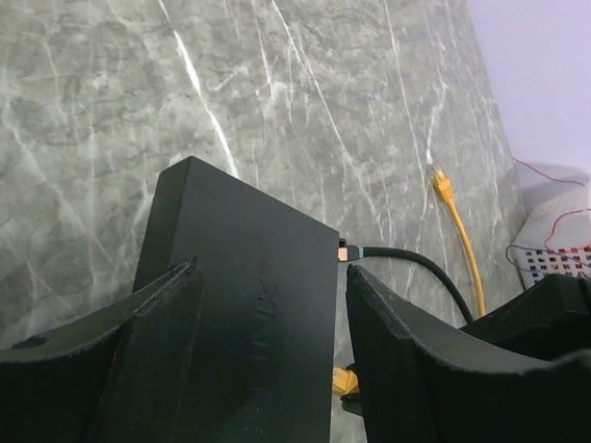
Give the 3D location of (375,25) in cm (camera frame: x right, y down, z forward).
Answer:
(7.5, -18.5, 38.4)

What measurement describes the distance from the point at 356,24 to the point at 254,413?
0.33 meters

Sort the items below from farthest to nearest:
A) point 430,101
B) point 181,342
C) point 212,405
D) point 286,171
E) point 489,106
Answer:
point 489,106 > point 430,101 > point 286,171 > point 212,405 > point 181,342

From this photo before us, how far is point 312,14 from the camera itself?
30.5cm

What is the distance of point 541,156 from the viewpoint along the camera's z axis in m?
0.70

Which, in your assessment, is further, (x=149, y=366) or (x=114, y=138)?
(x=114, y=138)

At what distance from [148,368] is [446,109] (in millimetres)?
480

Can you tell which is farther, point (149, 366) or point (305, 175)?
point (305, 175)

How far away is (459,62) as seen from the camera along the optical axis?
0.57 meters

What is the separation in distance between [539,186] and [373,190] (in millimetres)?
529

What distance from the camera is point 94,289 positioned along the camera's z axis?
0.15 metres

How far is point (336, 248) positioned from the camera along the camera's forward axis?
22.4 centimetres

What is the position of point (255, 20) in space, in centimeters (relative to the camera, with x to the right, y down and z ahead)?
(-2.5, -12.6, 25.3)

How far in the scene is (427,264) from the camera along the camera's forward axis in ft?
1.17

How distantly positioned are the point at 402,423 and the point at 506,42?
77.8 cm

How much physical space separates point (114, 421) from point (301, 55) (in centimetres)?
25.9

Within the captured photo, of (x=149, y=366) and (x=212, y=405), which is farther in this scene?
(x=212, y=405)

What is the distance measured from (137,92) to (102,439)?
149 mm

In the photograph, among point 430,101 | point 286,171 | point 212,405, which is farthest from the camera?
point 430,101

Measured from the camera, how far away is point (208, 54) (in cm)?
21.7

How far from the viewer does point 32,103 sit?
146mm

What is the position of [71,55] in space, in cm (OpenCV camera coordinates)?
(-9.0, -6.7, 16.1)

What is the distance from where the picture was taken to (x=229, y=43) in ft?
0.76
